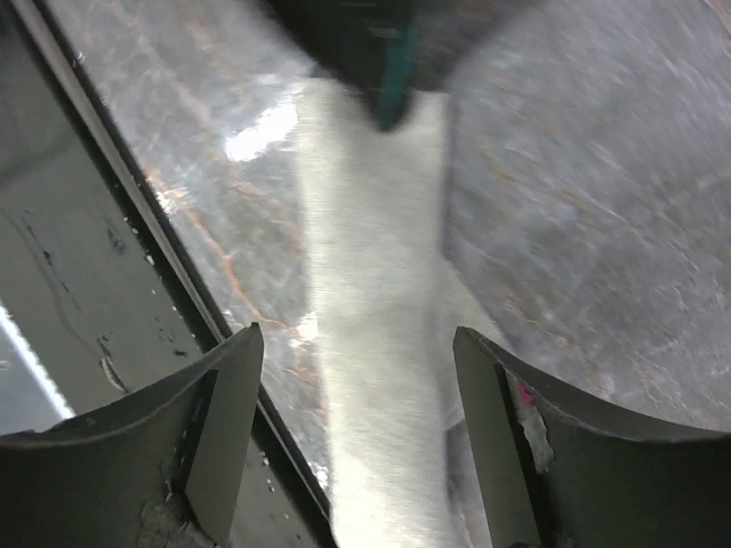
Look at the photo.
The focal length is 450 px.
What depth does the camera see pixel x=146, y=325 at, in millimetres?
256 millimetres

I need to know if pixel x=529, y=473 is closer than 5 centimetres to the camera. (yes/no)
No

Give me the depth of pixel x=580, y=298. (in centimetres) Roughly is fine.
20 centimetres

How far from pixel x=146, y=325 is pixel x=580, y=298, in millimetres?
229 millimetres

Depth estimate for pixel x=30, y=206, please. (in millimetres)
251 millimetres

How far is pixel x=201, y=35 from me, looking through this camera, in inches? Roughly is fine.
8 inches

